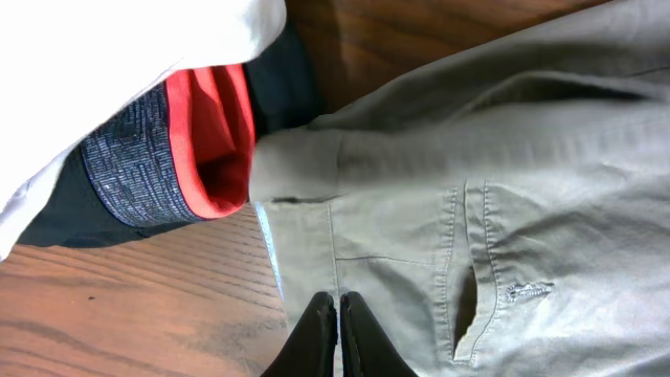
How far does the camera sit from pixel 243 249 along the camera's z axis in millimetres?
241

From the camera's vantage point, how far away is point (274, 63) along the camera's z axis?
15.7 centimetres

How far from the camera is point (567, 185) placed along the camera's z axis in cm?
21.2

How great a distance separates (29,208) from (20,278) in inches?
7.39

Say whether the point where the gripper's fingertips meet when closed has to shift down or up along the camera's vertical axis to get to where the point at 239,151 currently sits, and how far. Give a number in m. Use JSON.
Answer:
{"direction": "up", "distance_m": 0.051}

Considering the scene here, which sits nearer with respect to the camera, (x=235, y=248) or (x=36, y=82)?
(x=36, y=82)

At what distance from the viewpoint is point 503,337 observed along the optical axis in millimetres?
236

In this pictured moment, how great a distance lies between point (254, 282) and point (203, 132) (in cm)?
13.7

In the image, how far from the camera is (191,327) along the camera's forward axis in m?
0.26

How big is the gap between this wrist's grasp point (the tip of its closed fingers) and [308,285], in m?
0.15

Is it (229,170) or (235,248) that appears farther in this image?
(235,248)

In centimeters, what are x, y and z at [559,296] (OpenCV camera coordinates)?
(14.9, 7.2, 22.6)

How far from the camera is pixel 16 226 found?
135 millimetres

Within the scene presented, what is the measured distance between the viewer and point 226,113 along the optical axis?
0.492ft

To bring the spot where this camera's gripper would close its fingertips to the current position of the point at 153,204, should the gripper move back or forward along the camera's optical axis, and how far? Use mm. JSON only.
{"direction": "forward", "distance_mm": 32}

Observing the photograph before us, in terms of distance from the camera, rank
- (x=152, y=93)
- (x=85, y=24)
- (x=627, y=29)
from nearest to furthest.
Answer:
(x=85, y=24)
(x=152, y=93)
(x=627, y=29)

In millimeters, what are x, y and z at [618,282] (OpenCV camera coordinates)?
(185, 61, 222)

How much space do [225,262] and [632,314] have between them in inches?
11.05

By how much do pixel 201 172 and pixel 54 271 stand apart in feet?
0.66

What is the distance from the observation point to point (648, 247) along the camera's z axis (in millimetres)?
216

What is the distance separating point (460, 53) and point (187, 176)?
170mm

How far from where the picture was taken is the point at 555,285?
0.736ft

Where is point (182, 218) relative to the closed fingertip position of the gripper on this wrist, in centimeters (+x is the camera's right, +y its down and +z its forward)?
(-5.9, -2.2, 3.5)

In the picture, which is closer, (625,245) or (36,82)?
(36,82)

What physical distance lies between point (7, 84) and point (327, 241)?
0.567ft

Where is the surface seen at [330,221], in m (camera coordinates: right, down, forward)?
(-0.005, 0.022, 0.229)

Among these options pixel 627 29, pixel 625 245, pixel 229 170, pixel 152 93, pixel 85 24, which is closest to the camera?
pixel 85 24
